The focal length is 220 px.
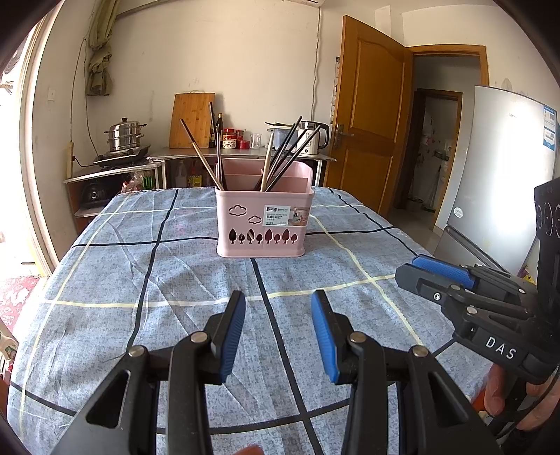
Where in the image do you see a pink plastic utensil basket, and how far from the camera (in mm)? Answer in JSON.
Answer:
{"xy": [263, 224], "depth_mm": 322}

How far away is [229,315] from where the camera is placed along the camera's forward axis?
0.305ft

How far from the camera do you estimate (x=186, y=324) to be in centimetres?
21.2

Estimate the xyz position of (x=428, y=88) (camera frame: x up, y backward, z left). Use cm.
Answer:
(218.0, -190.3, -218.1)

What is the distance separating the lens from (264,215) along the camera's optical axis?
12.40 inches

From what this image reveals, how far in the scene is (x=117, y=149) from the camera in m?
0.99

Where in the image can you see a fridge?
(507,168)

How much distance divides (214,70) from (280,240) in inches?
63.11

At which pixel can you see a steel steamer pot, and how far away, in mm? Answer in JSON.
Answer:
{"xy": [124, 134], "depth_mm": 979}

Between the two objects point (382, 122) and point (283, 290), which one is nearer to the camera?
point (283, 290)

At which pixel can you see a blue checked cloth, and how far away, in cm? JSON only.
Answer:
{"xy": [122, 280], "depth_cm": 25.0}

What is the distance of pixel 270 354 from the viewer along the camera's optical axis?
198 millimetres

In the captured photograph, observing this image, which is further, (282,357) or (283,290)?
(283,290)

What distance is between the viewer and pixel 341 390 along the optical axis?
16.4 cm

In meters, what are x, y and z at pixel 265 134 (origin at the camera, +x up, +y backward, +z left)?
(0.841, -1.562, 0.090)

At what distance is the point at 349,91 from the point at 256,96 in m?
0.70

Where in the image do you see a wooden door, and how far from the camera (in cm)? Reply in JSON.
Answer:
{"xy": [368, 116], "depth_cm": 134.8}

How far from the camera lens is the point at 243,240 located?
33.5 cm

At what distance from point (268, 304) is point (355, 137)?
1571 millimetres

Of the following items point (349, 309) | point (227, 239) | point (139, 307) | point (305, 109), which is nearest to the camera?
point (139, 307)

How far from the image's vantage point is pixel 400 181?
278.3 cm

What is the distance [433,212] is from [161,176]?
4122 mm
